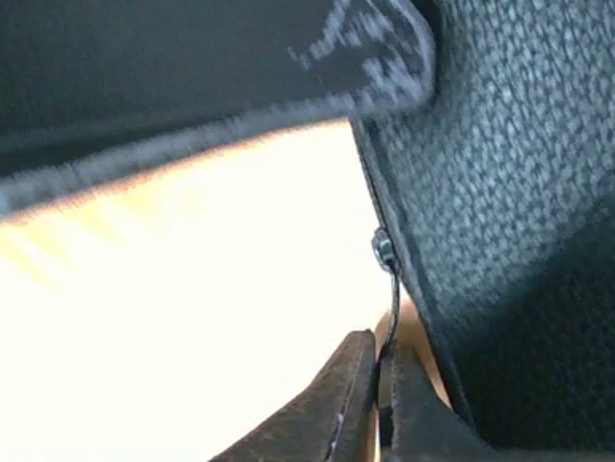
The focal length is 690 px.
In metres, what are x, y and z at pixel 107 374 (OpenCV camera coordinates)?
(-0.055, 0.040, 0.199)

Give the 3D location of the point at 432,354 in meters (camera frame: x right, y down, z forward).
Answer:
(0.027, 0.027, 0.145)

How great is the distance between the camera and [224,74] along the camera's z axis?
9.3 cm

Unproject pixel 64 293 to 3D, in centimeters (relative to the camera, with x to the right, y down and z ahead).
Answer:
(-6.6, 1.8, 20.0)

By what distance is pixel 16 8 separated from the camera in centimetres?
7.7

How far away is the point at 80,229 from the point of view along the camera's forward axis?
0.192m

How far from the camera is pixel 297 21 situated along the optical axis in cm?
9.9

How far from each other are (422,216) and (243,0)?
0.056m

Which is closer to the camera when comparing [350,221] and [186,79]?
[186,79]

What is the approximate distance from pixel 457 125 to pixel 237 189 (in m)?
0.061

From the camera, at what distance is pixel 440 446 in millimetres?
82

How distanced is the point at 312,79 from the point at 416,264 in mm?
49

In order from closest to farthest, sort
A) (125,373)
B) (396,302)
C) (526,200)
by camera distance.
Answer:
(526,200)
(396,302)
(125,373)

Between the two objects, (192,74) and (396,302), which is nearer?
(192,74)

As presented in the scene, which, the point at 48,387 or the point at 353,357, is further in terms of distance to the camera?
the point at 48,387

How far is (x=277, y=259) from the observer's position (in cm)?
16.2

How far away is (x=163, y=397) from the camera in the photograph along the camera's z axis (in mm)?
190

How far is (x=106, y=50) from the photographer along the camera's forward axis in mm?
83

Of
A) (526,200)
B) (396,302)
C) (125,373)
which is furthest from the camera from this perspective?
(125,373)

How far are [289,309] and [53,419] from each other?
0.314 ft

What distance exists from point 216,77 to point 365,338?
0.216 feet

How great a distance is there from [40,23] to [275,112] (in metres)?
0.031

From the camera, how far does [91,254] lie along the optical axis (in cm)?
19.1
